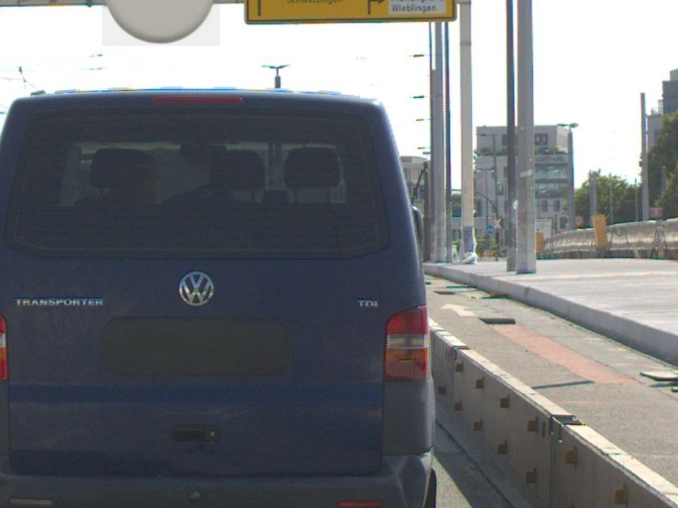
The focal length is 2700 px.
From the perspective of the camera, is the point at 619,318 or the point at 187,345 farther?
the point at 619,318

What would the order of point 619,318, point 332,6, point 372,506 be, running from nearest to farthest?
point 372,506 < point 619,318 < point 332,6

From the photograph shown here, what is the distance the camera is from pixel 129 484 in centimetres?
983

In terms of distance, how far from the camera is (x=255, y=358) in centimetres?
988

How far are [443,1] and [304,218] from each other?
64399 millimetres

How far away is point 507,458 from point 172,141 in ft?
20.3

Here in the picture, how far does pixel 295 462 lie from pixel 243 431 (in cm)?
22

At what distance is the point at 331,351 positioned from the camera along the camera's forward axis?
9.85 m

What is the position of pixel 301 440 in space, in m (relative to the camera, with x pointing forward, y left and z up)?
(9.85, 0.14, -0.68)

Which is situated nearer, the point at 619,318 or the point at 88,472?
the point at 88,472

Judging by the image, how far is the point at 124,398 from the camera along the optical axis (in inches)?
387

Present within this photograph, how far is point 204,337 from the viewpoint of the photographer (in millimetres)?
9832

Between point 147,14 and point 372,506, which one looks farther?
point 147,14

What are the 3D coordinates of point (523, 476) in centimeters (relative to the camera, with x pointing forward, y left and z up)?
(1476, -100, -120)

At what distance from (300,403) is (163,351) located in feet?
1.75

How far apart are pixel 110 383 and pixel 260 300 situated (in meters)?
0.62

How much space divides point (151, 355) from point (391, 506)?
3.40 feet

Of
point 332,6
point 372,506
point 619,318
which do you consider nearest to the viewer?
point 372,506

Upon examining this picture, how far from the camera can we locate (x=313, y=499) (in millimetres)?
9787

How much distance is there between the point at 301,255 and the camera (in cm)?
988

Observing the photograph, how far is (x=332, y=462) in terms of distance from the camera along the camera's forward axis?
9.86m

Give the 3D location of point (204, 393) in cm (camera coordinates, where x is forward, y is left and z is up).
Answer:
(980, 49, -50)

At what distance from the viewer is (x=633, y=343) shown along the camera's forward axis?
98.8ft
